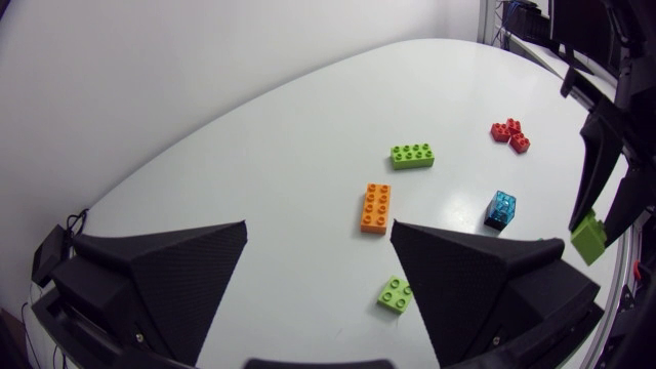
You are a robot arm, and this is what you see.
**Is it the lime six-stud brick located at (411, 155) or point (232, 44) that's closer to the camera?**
lime six-stud brick located at (411, 155)

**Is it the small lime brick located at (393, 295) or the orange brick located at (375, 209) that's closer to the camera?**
small lime brick

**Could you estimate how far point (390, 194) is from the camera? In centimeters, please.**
28.7

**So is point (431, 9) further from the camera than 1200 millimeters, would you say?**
No.

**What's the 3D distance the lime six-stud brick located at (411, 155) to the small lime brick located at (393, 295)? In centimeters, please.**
20.0

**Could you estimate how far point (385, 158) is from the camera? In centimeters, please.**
35.5

